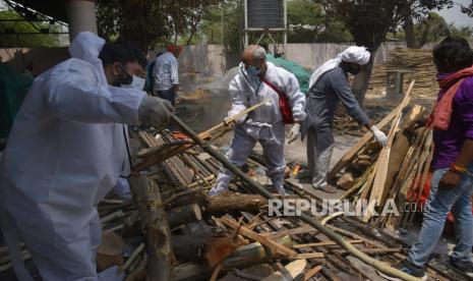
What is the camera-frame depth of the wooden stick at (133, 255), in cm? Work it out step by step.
Edges: (144, 243), (122, 270)
Real size parallel to the image plane: about 25.8 cm
Apparent size = sqrt((144 - 122)^2 + (270 - 243)^2) = 35 px
Focal length: about 380 px
Depth = focal length * real size / apparent size = 380 * 25.8 / 35 = 280.1 cm
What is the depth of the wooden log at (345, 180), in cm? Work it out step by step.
Edges: (353, 174), (340, 187)
Real size parallel to the image plane: about 25.0 cm
Apparent size = sqrt((353 - 340)^2 + (187 - 174)^2) = 18 px
Depth = focal length * real size / apparent size = 380 * 25.0 / 18 = 527.8 cm
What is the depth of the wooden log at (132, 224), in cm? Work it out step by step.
Edges: (133, 211), (133, 237)
Real size parallel to the image plane: about 21.4 cm
Apparent size = 237 - 211 = 26 px
Depth = focal length * real size / apparent size = 380 * 21.4 / 26 = 312.8 cm
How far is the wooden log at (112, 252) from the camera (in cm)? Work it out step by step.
Edges: (105, 232), (105, 269)
Real size parallel to the image plane: about 27.1 cm
Apparent size = 269 - 232 = 37 px
Depth = focal length * real size / apparent size = 380 * 27.1 / 37 = 278.3 cm
